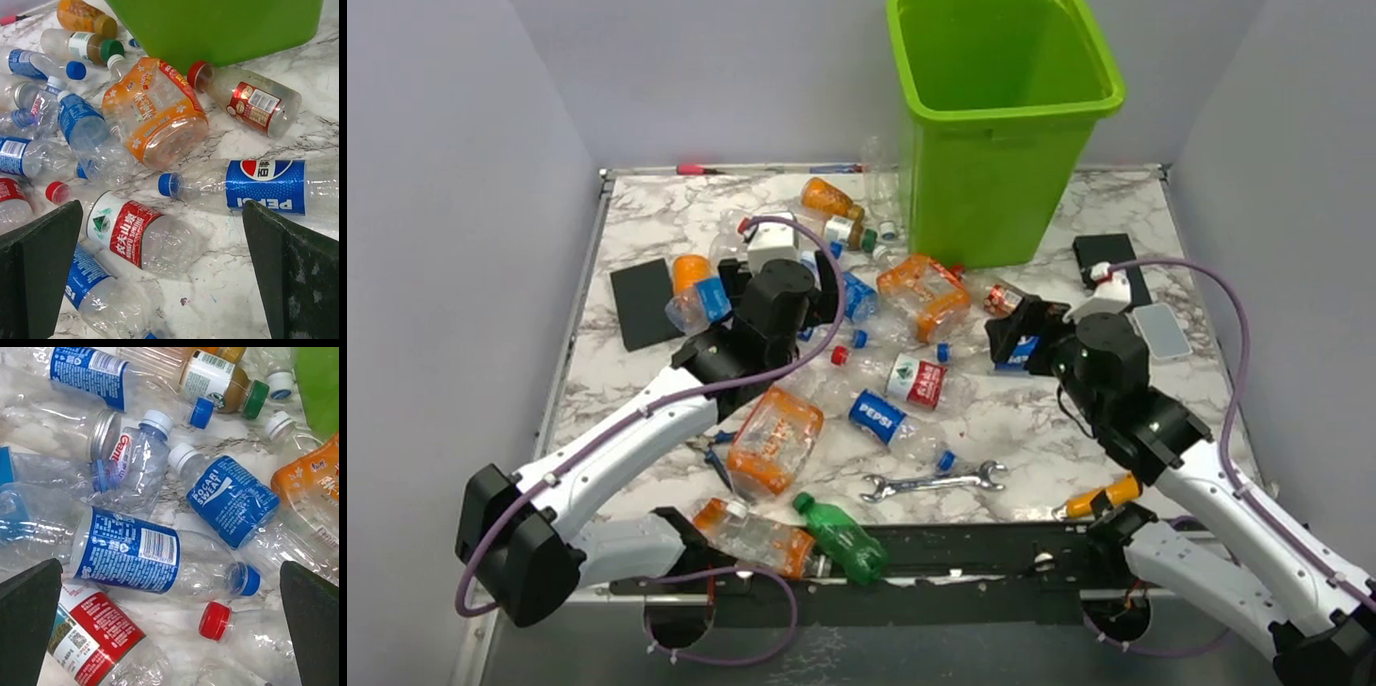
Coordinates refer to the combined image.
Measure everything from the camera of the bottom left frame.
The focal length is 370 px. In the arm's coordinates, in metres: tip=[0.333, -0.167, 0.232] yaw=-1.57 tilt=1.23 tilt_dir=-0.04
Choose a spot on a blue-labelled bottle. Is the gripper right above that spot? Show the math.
Blue-labelled bottle: pixel (132, 551)
Where the gripper would land: (150, 621)
Offset right in the image ≈ -0.019 m
Offset up in the image ≈ 0.043 m
Image right, in the arm's axes = (cos(yaw), sin(yaw)) = (cos(-1.57), sin(-1.57)) = (0.001, -1.000)
Image up, in the arm's axes = (-sin(yaw), cos(yaw)) = (1.000, 0.001)
Move = offset right × image right + offset up × image up = -0.019 × (0.001, -1.000) + 0.043 × (1.000, 0.001) = (0.043, 0.019) m
Target = tip + move = (0.333, -0.167) + (0.043, 0.019) = (0.376, -0.148) m
Length of the move = √(0.043² + 0.019²) = 0.047 m
Lined up (within 0.02 m)? 0.047 ≥ 0.02, so no
